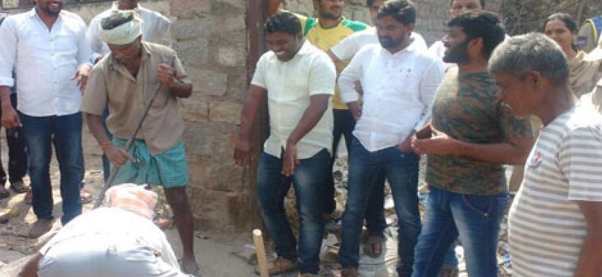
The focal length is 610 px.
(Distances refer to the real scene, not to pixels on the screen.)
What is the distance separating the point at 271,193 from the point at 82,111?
51.8 inches

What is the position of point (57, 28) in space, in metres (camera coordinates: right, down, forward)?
(-1.80, -0.81, 4.37)

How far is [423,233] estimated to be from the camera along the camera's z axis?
319 centimetres

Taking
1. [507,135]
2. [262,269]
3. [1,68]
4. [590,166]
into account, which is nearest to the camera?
[590,166]

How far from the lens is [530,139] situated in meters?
2.74

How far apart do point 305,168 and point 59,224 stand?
2.22 m

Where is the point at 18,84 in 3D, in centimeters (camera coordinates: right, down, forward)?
(-206, -40, 432)

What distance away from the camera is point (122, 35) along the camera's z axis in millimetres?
3414

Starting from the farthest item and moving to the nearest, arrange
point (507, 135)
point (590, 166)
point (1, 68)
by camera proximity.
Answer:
point (1, 68)
point (507, 135)
point (590, 166)

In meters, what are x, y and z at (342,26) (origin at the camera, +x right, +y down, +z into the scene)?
(0.31, -0.83, 4.56)

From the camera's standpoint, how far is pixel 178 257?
4.20 meters

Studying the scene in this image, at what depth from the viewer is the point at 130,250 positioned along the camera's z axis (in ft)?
7.17

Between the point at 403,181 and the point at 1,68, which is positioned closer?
the point at 403,181

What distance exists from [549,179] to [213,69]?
2.98 meters

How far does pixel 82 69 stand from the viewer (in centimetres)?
430

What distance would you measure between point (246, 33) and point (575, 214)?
289 centimetres

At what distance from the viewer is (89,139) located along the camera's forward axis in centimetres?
682

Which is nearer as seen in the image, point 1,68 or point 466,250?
point 466,250

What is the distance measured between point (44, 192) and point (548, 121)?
143 inches

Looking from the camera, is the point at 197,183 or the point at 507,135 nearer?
the point at 507,135

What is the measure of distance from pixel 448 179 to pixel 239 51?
2039 millimetres

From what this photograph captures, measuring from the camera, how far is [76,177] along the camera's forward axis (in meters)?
4.36

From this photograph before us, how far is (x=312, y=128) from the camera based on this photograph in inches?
144
